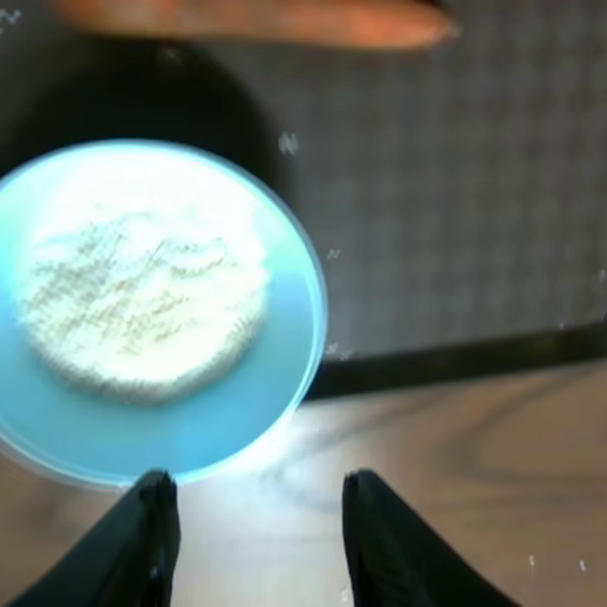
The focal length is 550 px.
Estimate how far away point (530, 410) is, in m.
0.274
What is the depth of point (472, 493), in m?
0.290
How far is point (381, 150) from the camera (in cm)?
21.1
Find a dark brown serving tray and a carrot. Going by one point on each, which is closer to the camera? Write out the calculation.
Dark brown serving tray: at (444, 154), depth ≈ 21.5 cm
Carrot: at (358, 24), depth ≈ 18.2 cm
Comparison: 18.2 < 21.5
Answer: carrot
